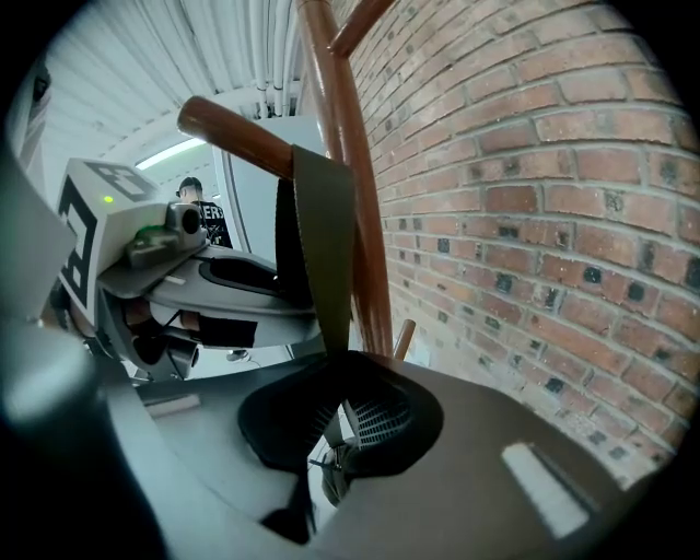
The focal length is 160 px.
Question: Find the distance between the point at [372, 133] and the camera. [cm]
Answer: 52.3 centimeters

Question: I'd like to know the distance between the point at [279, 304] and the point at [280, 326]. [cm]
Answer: 1.2 centimeters

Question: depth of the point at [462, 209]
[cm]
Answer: 33.2 centimeters

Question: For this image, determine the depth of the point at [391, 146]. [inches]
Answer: 18.4 inches

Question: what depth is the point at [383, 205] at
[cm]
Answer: 63.6 centimeters

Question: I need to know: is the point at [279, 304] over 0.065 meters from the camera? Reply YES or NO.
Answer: YES

